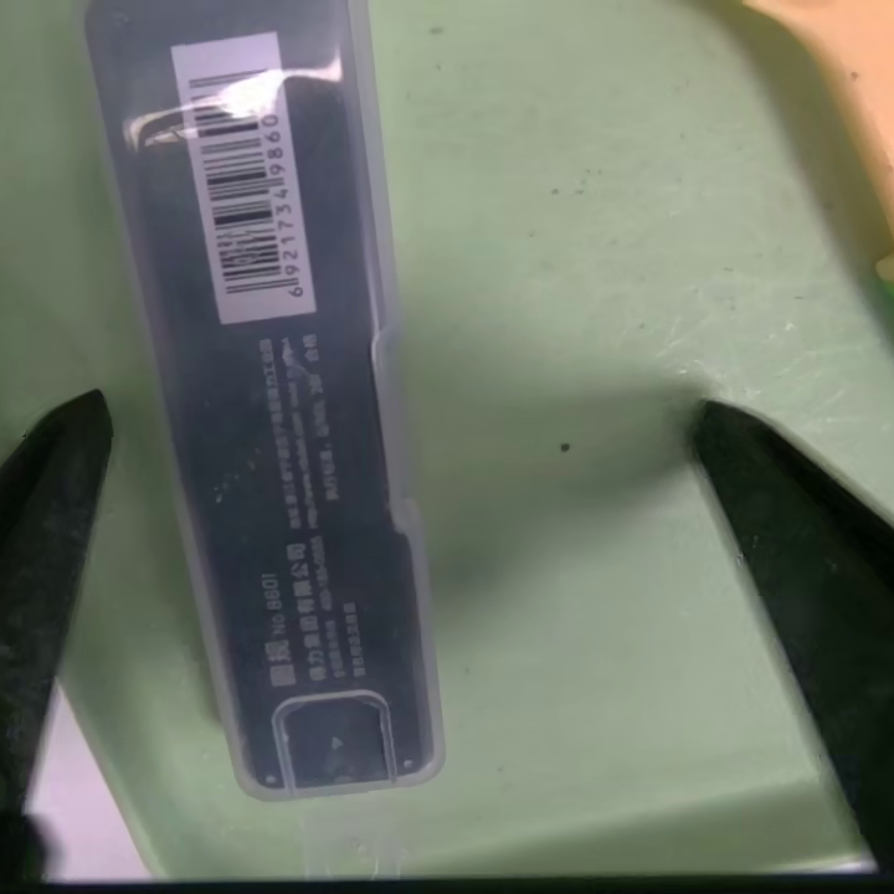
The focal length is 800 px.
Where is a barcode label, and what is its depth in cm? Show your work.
Position in the image: (230, 70)
Edges: (196, 187), (296, 171)
Apparent span = sqrt((296 - 196)^2 + (187 - 171)^2) = 101 px
Physical span: about 1.3 cm
Depth = focal length * physical span / apparent span = 800 * 1.3 / 101 = 10.3 cm
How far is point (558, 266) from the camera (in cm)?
11.8
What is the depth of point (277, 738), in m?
0.130
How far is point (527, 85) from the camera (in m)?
0.110
